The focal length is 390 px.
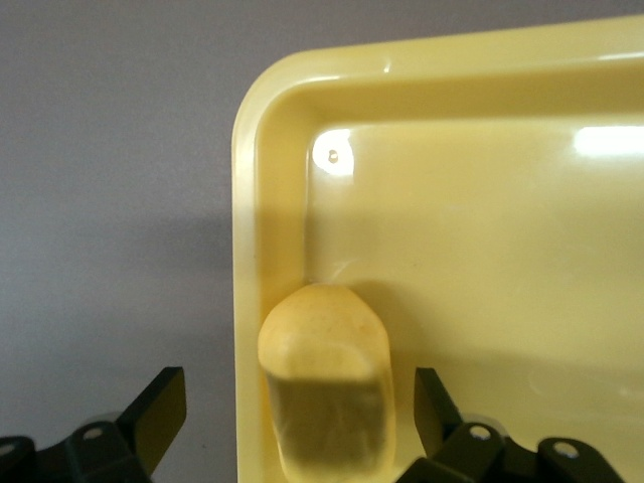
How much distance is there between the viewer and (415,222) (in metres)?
0.180

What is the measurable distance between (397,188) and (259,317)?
0.092 meters

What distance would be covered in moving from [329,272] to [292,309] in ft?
0.146

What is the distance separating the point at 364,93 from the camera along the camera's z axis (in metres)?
0.164

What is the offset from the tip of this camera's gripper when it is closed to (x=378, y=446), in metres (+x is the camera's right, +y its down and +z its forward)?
(0.033, 0.024, 0.002)

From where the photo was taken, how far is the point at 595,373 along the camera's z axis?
161mm

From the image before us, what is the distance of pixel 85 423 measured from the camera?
294 millimetres

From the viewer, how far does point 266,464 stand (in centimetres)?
20.9

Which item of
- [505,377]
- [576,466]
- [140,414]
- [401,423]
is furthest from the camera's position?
[401,423]

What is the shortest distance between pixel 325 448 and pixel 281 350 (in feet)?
0.155

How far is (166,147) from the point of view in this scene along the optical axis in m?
0.227

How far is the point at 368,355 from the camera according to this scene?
0.158 meters

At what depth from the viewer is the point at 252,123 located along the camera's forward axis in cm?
18.0

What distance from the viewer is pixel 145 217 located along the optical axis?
0.240 m

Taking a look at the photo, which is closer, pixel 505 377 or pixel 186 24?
pixel 505 377

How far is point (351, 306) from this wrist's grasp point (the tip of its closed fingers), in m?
0.043

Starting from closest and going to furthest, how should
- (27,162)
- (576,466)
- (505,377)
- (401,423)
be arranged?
(576,466)
(505,377)
(401,423)
(27,162)

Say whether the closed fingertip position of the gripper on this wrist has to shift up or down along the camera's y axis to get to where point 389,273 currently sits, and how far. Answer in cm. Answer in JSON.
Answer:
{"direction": "up", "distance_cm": 4.9}

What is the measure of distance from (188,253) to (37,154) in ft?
0.474

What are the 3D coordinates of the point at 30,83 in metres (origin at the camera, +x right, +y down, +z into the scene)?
(-0.200, -0.111, 0.263)

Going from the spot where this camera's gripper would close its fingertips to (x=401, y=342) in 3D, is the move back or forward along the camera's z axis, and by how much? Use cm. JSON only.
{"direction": "forward", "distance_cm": 2.6}

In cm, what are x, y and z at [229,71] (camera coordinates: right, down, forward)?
(-5.0, -9.1, 20.4)

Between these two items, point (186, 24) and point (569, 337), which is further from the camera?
point (186, 24)

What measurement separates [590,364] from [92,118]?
0.992ft

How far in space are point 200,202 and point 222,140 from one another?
38 millimetres

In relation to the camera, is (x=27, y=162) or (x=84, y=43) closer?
(x=84, y=43)

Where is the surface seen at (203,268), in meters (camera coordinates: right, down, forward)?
(-0.071, 0.013, 0.228)
